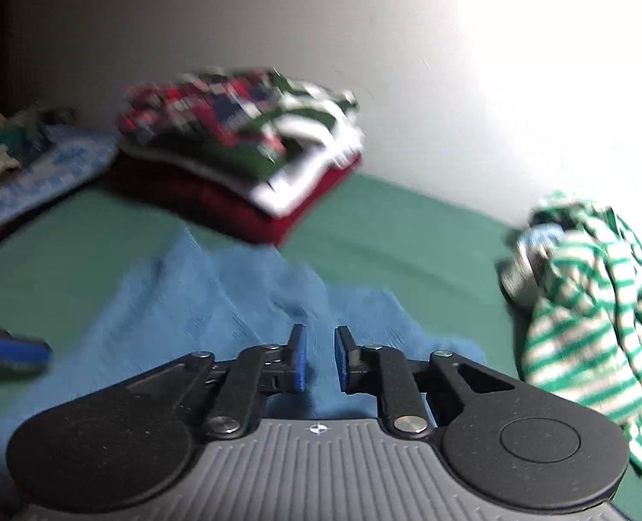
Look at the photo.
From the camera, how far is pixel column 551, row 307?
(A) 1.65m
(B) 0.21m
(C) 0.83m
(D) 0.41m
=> (B) 0.21m
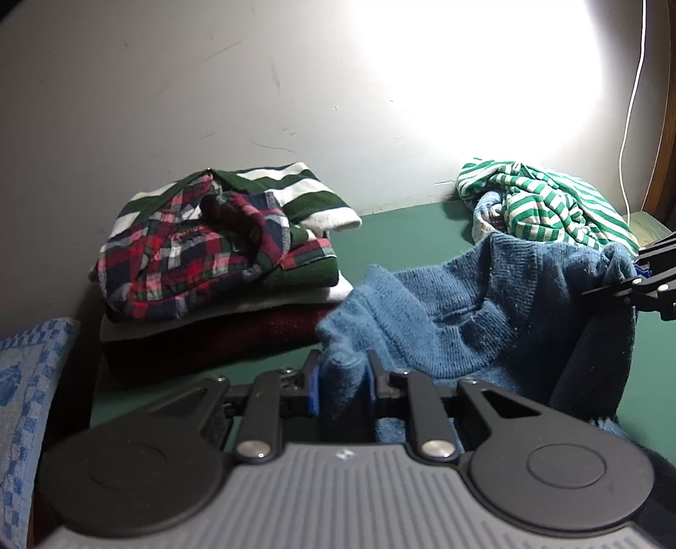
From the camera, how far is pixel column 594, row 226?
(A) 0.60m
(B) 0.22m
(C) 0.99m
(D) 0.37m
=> (D) 0.37m
